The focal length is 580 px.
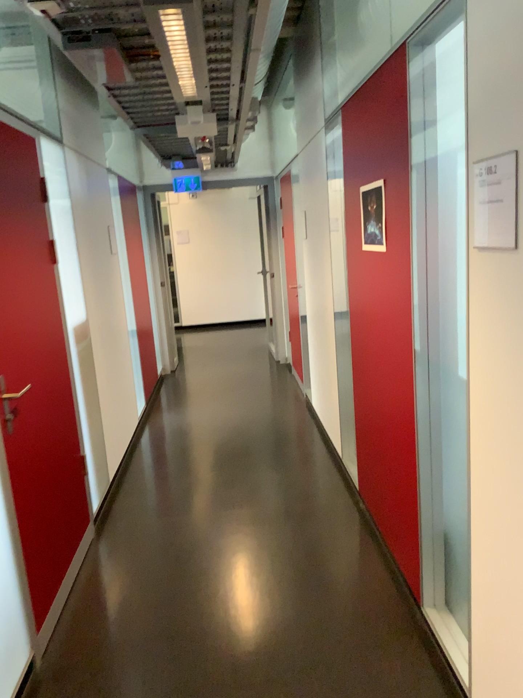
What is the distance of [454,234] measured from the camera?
1809 mm

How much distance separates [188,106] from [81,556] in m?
2.47

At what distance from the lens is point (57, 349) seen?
2.81 meters

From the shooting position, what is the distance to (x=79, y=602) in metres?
2.60

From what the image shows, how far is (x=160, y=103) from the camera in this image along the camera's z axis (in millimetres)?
3217

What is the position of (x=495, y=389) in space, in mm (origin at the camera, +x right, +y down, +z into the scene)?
(603, 124, 1482)

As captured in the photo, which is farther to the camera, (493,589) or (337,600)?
(337,600)

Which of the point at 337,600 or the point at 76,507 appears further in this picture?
the point at 76,507

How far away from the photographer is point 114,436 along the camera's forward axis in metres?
3.96

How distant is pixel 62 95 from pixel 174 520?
2.61 meters

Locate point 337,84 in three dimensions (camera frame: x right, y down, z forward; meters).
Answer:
(0.47, -1.57, 3.53)

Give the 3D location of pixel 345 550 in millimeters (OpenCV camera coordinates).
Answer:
(422, 1031, 2850)

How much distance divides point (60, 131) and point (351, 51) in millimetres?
1764

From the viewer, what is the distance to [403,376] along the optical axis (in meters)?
2.23

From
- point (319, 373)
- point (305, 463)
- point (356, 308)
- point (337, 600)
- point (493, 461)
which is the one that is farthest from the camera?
point (319, 373)

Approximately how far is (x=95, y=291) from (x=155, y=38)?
1.99m

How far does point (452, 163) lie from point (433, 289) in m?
0.43

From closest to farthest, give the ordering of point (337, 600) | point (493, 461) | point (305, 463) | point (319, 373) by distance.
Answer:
point (493, 461) → point (337, 600) → point (305, 463) → point (319, 373)

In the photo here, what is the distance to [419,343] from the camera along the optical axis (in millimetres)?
2090

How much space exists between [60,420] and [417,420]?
167 cm

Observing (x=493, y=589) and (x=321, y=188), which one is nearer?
(x=493, y=589)

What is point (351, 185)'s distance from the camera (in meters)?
2.78

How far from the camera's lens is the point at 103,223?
4211 mm
